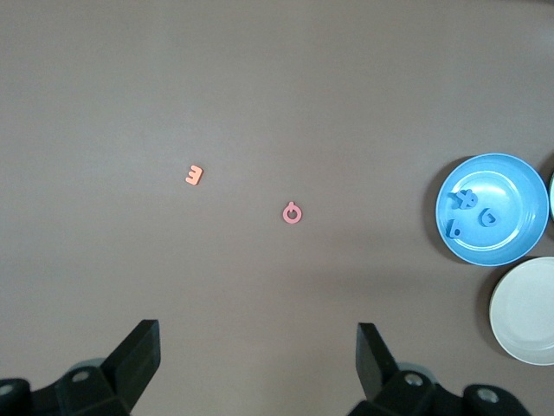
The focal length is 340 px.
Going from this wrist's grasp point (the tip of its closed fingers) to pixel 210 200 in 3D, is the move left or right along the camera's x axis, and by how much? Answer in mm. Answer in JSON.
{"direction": "left", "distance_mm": 114}

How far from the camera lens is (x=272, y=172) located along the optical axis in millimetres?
604

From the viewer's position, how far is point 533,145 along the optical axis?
60.0 centimetres

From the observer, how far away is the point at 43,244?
612 millimetres

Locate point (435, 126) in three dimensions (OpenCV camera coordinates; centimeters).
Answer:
(28.0, -15.2, 59.8)

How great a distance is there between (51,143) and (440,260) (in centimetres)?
73.8

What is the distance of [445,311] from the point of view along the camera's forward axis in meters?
0.619

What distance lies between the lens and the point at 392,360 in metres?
0.118

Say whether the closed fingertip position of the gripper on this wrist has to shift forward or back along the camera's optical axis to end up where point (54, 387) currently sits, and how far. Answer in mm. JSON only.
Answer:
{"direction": "back", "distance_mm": 60}

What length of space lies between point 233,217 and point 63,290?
0.345 metres

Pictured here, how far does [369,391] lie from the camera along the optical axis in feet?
0.420

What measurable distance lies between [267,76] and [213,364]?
1.758 feet

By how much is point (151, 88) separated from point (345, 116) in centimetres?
34.9

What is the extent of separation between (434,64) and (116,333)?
758 mm

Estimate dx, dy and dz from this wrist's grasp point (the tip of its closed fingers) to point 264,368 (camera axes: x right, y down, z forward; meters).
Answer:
(-0.018, 0.232, 0.461)

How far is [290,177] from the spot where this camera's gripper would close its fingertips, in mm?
458

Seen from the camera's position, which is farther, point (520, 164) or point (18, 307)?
point (18, 307)

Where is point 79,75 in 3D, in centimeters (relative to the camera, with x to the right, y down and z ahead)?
(-35.8, -24.2, 59.3)

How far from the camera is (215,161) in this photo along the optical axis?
602 mm

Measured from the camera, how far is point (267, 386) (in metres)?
0.628

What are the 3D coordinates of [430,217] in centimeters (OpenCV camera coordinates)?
(27.5, 1.1, 60.8)

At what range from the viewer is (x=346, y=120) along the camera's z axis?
598mm

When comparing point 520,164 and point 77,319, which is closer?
point 520,164

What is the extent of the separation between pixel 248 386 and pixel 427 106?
2.003 ft
